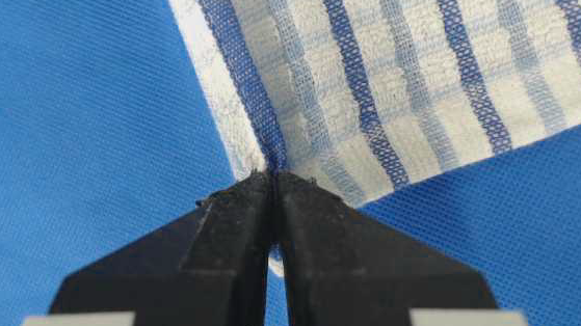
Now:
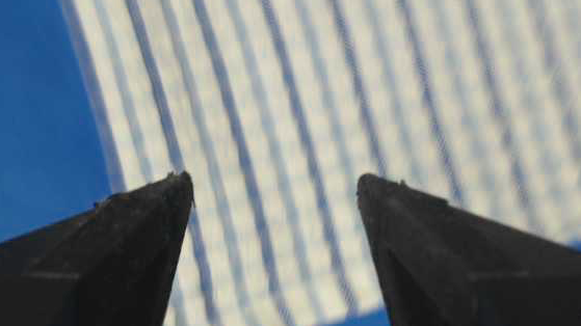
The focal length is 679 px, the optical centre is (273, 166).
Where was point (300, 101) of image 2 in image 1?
out of view
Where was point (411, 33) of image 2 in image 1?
out of view
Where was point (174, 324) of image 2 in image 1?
hidden
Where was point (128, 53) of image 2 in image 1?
out of view
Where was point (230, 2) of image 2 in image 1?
out of view
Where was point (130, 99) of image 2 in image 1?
out of view
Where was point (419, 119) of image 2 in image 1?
out of view
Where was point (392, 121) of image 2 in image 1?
out of view
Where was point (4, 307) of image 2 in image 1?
on the gripper
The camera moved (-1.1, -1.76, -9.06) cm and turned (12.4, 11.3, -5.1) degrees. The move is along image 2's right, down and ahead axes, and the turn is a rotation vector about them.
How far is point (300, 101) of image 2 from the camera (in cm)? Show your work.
In image 1: out of view, so can't triangulate
Depth by eye ≈ 27.2 cm
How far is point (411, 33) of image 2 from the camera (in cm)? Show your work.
In image 1: out of view, so can't triangulate
Depth by eye ≈ 27.6 cm
